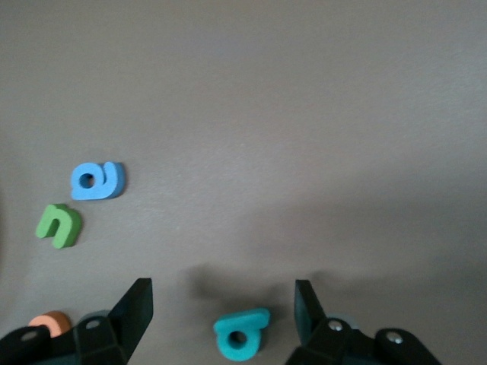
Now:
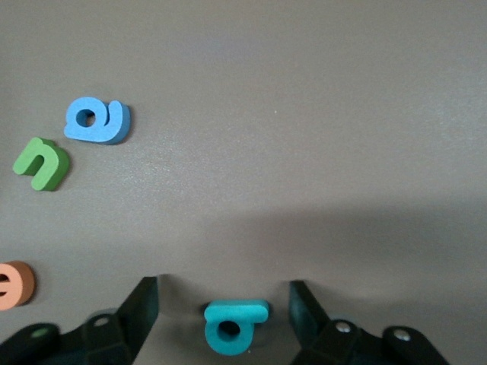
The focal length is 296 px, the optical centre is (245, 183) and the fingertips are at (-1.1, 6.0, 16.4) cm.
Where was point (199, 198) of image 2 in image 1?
[194, 230]
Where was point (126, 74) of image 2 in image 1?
[114, 137]
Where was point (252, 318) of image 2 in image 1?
[255, 325]
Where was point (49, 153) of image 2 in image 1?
[62, 216]
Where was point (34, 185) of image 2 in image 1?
[55, 244]
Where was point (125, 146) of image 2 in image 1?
[124, 197]
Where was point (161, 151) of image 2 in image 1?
[154, 196]
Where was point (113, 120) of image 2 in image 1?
[110, 178]
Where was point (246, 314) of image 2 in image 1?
[249, 323]
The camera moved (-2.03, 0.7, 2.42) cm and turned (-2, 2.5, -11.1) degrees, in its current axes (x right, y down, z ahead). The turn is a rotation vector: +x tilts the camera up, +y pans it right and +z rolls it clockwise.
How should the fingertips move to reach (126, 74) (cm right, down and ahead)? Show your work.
In image 1: (114, 137)
Lens distortion: small
Corrected for the turn = (114, 137) rotated by (2, -2.5, 11.1) degrees = (110, 99)
Shift in y = 99 − 74 = 25 px
Pixels from centre = 99 − 183 = -84 px
Depth = (focal length × move down − pixels from centre × move ahead) ÷ shift = (296 × 0.7 − (-84) × 2.42) ÷ 25 = (207.2 − (-203.28)) ÷ 25 = 410.48 ÷ 25 = 16.4 cm
Right of the camera = (x − centre x) × depth ÷ focal length = (126 − 245) × 16.4 ÷ 296 = -6.6 cm
Down from the camera = (y − centre y) × depth ÷ focal length = (74 − 183) × 16.4 ÷ 296 = -6.0 cm
Offset = (right, down, depth) − fingertips = (-6.6, -6.0, 16.4) − (-1.1, 6.0, 16.4) = (-5.5, -12.0, 0.0) cm
Between the fingers? no
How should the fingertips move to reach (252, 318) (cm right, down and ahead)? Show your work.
In image 1: (255, 325)
Lens distortion: small
Corrected for the turn = (255, 325) rotated by (2, -2.5, 11.1) degrees = (216, 311)
Shift in x = 216 − 252 = -36 px
Pixels from centre = 216 − 245 = -29 px
Depth = (focal length × move right − pixels from centre × move ahead) ÷ shift = (296 × (-2.03) − (-29) × 2.42) ÷ (-36) = (-600.88 − (-70.18)) ÷ (-36) = -530.7 ÷ (-36) = 14.7 cm
Right of the camera = (x − centre x) × depth ÷ focal length = (252 − 245) × 14.7 ÷ 296 = 0.3 cm
Down from the camera = (y − centre y) × depth ÷ focal length = (318 − 183) × 14.7 ÷ 296 = 6.7 cm
Offset = (right, down, depth) − fingertips = (0.3, 6.7, 14.7) − (-1.1, 6.0, 16.4) = (1.4, 0.7, -1.7) cm
Between the fingers? yes
